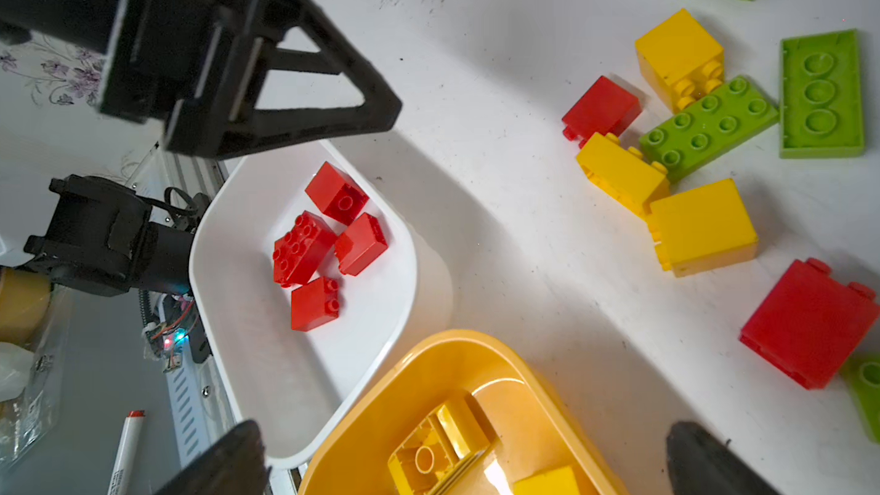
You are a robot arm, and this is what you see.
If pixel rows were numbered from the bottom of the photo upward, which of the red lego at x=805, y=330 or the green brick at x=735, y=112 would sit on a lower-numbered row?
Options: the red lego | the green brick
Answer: the red lego
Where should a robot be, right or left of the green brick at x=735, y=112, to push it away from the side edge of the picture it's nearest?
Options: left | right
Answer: right
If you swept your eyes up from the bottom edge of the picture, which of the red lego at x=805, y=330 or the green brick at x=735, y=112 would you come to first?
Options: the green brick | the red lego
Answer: the red lego
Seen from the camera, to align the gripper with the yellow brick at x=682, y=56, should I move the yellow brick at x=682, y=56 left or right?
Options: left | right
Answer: left
